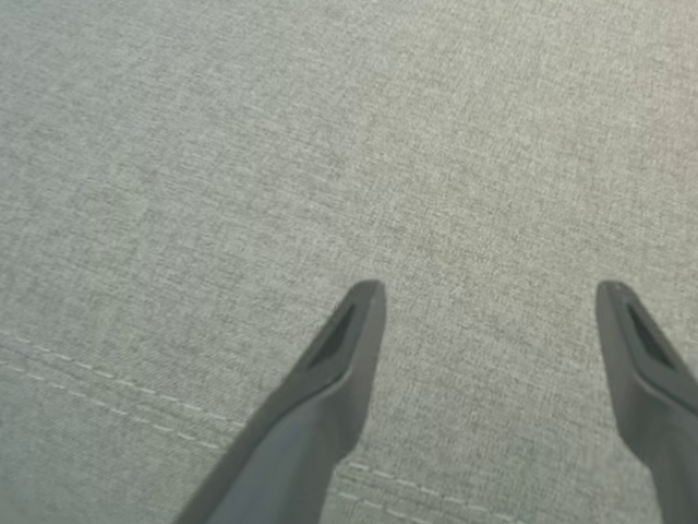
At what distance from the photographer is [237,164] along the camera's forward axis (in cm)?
17.9

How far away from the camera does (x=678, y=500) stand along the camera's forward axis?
62 mm

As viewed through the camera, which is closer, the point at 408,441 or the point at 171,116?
the point at 408,441

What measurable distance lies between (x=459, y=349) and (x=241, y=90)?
0.388 ft

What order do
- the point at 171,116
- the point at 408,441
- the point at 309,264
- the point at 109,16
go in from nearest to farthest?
the point at 408,441
the point at 309,264
the point at 171,116
the point at 109,16

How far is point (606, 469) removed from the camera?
12.6 cm

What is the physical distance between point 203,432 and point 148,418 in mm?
15

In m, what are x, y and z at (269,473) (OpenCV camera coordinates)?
(-0.010, 0.027, 0.072)

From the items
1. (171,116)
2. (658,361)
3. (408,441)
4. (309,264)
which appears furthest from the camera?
(171,116)

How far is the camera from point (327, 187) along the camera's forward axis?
0.172 meters

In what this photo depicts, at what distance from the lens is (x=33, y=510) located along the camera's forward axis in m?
0.174

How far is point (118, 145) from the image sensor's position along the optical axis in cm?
18.7

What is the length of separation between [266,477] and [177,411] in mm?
86

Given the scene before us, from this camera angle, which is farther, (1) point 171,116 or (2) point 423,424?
(1) point 171,116

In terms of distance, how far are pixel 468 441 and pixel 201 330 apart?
7.8 centimetres

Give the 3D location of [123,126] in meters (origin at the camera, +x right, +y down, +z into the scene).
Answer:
(-0.070, -0.044, 0.190)

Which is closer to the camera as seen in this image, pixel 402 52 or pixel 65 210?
pixel 65 210

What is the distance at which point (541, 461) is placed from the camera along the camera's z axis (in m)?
0.129

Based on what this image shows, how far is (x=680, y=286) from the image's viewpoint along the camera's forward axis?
143mm

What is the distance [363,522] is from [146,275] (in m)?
0.091

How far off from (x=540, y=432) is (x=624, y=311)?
0.058 m

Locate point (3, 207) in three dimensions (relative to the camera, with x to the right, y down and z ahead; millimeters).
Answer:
(-100, -16, 181)

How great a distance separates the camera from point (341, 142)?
0.590 feet
